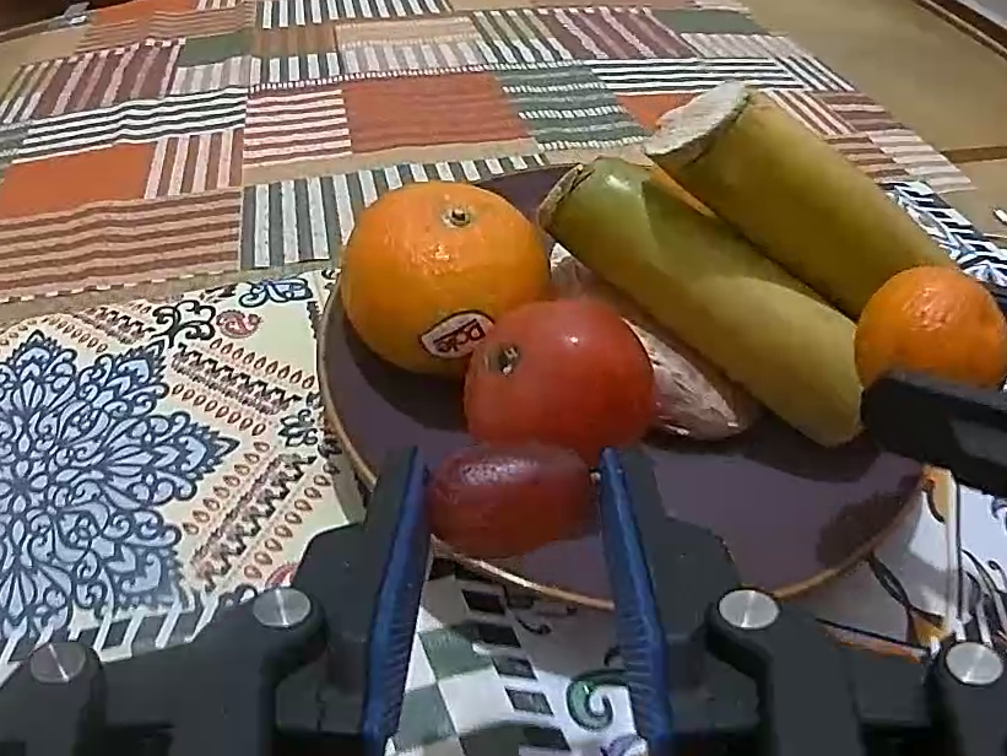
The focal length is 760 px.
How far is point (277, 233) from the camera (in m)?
0.613
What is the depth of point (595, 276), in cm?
23.1
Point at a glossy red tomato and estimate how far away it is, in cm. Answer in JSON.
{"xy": [563, 372], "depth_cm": 17.5}
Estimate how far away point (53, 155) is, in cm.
70.1
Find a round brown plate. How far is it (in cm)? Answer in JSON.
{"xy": [795, 511], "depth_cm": 19.1}
